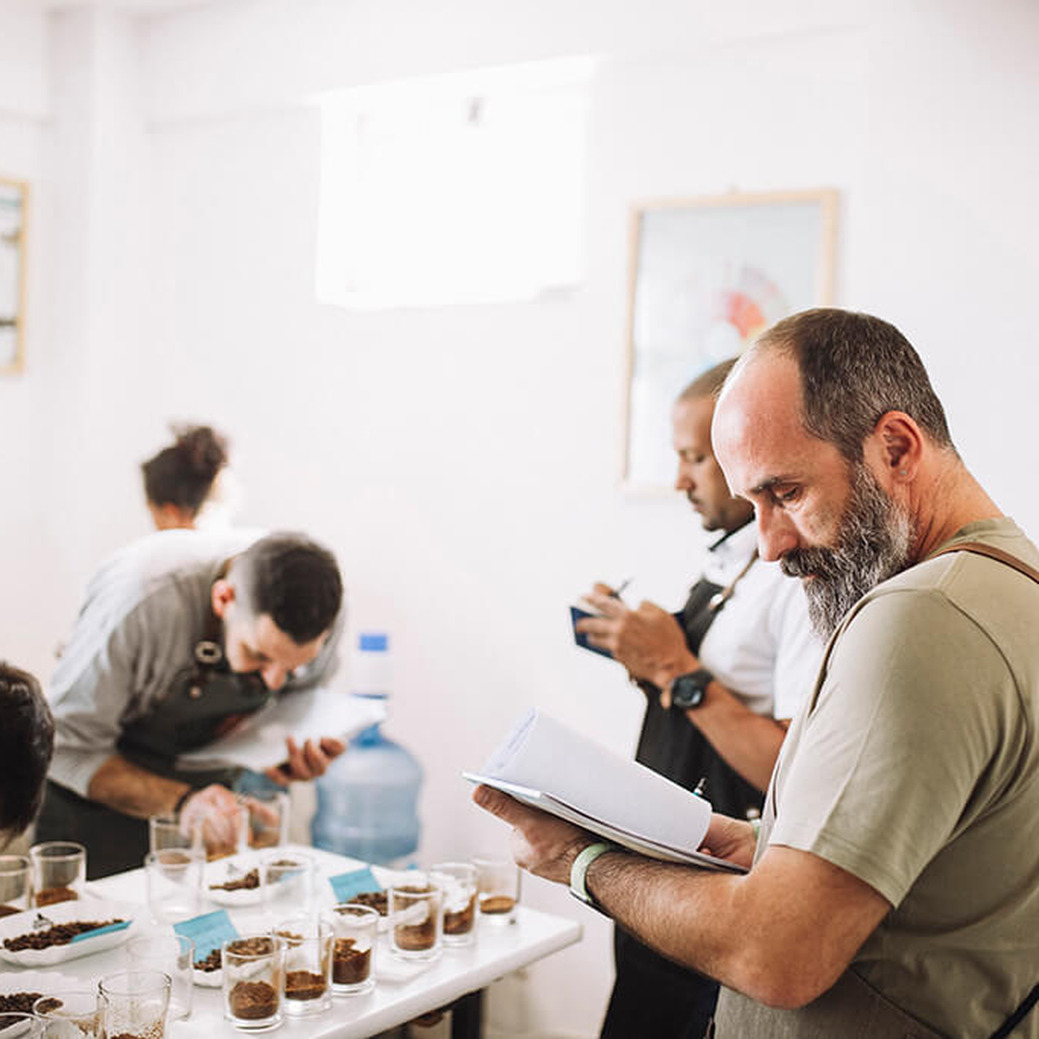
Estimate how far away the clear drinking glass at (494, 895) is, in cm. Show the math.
Edges: (498, 860), (498, 922)
Physical size ≈ 10.4 cm
Size in the image = 922 − 860 = 62 px
Focal length ≈ 1340 px
Distance = focal length × physical size ÷ size in the image = 1340 × 10.4 ÷ 62 = 224.8 cm
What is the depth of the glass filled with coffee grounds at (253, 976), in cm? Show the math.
Edges: (251, 936), (256, 1030)
Physical size ≈ 12.7 cm
Size in the image = √((256 − 251)² + (1030 − 936)²) = 94 px
Distance = focal length × physical size ÷ size in the image = 1340 × 12.7 ÷ 94 = 181.0 cm
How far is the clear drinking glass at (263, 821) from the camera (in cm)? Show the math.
Edges: (272, 793), (272, 848)
Physical size ≈ 10.6 cm
Size in the image = 848 − 793 = 55 px
Distance = focal length × physical size ÷ size in the image = 1340 × 10.6 ÷ 55 = 258.3 cm
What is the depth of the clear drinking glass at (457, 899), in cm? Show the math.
Edges: (452, 862), (463, 946)
Physical size ≈ 13.6 cm
Size in the image = √((463 − 452)² + (946 − 862)²) = 85 px
Distance = focal length × physical size ÷ size in the image = 1340 × 13.6 ÷ 85 = 214.4 cm
